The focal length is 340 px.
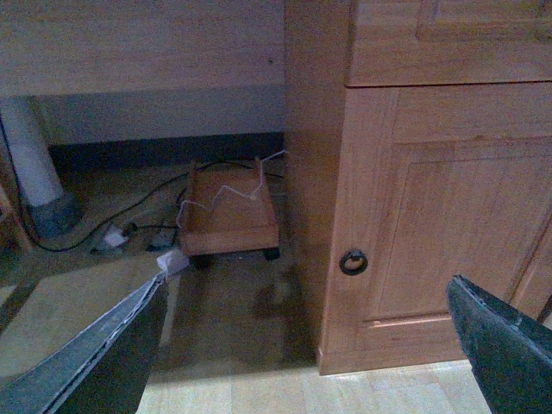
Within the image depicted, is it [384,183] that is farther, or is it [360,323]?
[360,323]

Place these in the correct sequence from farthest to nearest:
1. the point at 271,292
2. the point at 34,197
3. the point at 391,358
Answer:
1. the point at 34,197
2. the point at 271,292
3. the point at 391,358

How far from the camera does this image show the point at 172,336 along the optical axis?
0.75 m

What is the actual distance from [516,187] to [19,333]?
99.8 centimetres

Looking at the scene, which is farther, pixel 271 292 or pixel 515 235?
pixel 271 292

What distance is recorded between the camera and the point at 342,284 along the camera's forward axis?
50.9 cm

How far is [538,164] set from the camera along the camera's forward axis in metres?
0.43

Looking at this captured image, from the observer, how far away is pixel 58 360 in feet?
0.22

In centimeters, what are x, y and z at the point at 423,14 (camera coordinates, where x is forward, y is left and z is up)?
(32.3, -13.9, 18.7)

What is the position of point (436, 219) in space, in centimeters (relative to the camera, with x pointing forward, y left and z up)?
(45.5, -21.3, -1.1)

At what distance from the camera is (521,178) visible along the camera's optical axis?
1.432 feet

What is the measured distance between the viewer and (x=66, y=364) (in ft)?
0.22

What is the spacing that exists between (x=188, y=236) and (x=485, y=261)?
693 mm

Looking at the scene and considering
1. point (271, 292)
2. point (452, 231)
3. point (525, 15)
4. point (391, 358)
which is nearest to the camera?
point (525, 15)

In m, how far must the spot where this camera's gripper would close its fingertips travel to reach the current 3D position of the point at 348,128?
0.30

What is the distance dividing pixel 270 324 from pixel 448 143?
55.2 cm

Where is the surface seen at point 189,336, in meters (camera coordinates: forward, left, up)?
(0.754, 0.192, -0.277)

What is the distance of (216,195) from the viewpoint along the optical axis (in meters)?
1.20

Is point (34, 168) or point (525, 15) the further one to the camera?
point (34, 168)

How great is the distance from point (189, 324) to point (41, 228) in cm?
70.2

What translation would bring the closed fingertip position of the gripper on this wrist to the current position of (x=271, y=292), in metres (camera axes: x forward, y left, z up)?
(0.775, 0.021, -0.186)

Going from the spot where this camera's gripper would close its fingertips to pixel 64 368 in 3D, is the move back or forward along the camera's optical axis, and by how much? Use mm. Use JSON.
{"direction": "back", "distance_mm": 36}

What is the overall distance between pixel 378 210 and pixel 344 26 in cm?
21.6

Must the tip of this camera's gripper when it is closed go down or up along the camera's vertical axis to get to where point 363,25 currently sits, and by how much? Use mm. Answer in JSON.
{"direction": "up", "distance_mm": 199}

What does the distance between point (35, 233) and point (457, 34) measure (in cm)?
128.7

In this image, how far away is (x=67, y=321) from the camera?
81.1 centimetres

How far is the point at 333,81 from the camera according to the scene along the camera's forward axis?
1.282ft
